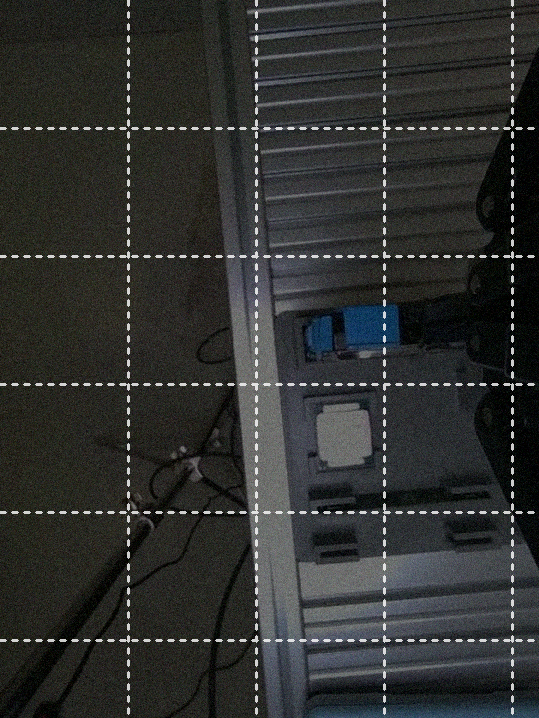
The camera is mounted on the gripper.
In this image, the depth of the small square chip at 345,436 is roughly 34.5 centimetres.
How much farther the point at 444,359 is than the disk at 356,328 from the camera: 15.1 centimetres.
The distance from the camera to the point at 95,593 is 38.9 centimetres.
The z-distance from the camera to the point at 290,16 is 36.9 centimetres.
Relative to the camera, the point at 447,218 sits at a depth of 36.7 centimetres.
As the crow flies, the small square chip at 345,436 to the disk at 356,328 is 15.7 centimetres.
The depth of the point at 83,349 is 121.7 centimetres.
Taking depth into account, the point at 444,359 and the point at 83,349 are 108.6 centimetres apart.
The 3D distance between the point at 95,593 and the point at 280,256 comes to 33.7 centimetres.
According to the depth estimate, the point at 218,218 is 119.5 centimetres from the camera.
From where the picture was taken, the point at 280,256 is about 36.8 centimetres away.
